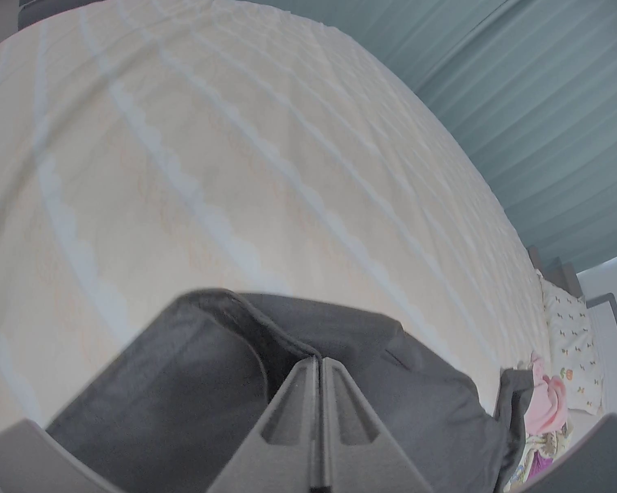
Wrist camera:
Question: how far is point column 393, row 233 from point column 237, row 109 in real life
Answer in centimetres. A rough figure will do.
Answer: About 20 cm, straight-line.

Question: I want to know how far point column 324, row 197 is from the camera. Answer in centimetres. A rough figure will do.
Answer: Estimated at 18 cm.

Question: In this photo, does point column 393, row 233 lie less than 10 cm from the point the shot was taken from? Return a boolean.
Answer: false

